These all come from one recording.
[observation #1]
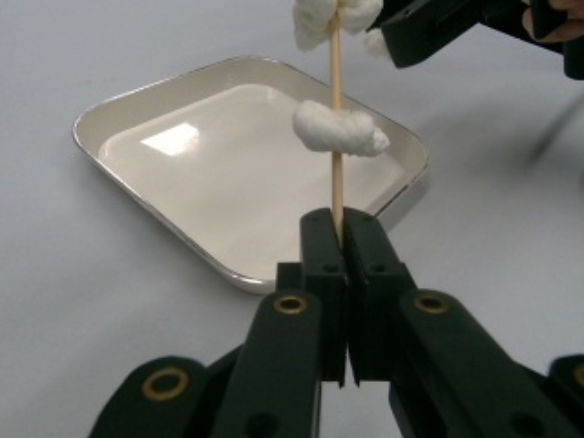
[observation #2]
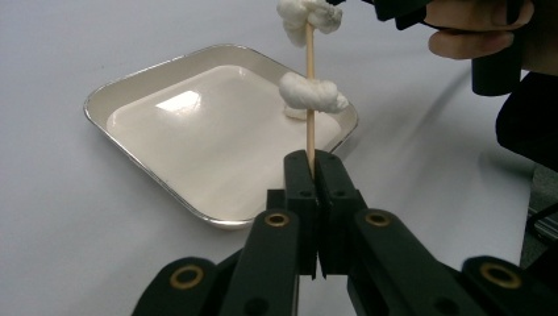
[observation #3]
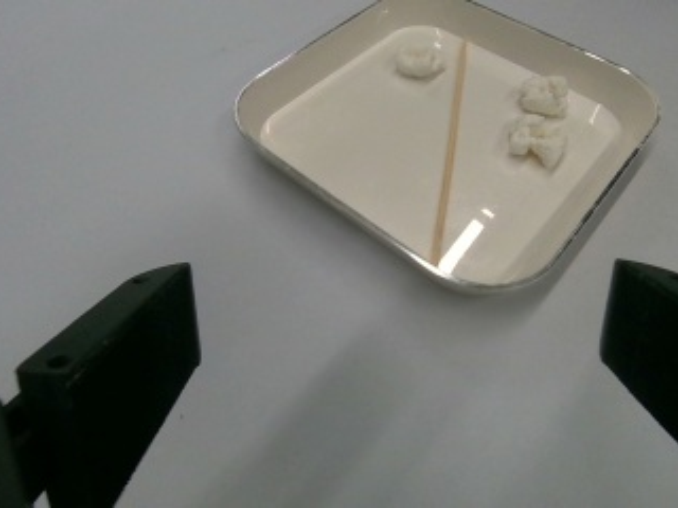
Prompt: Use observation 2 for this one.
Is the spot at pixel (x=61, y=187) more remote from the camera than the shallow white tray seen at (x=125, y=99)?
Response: No.

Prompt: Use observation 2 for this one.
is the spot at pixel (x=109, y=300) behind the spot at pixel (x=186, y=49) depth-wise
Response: No.

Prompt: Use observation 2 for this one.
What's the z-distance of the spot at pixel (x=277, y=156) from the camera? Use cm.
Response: Maybe 19.9cm.

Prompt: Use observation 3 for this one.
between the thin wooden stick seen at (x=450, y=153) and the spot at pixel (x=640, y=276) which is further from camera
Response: The thin wooden stick seen at (x=450, y=153), by depth.

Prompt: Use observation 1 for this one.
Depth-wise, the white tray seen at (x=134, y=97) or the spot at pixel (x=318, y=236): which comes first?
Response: The spot at pixel (x=318, y=236) sits closer.

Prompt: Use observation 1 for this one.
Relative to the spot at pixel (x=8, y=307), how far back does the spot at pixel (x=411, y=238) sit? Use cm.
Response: The gap is 5.8cm.

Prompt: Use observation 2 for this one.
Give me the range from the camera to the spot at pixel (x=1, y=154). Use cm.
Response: It's roughly 16.8cm from the lens.

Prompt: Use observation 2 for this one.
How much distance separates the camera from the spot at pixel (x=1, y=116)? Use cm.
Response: Close to 18.8cm.

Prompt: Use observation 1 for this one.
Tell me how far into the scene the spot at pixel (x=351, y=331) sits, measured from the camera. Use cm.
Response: 8.4cm or so.

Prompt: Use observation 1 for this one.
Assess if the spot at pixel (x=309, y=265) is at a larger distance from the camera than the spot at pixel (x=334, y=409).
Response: No.

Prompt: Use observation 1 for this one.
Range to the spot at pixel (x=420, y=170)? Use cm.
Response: It's 21.7cm away.

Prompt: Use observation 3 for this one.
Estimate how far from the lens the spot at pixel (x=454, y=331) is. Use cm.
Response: It's 16.3cm away.

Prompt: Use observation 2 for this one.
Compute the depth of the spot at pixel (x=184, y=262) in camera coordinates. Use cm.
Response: Roughly 6.1cm.

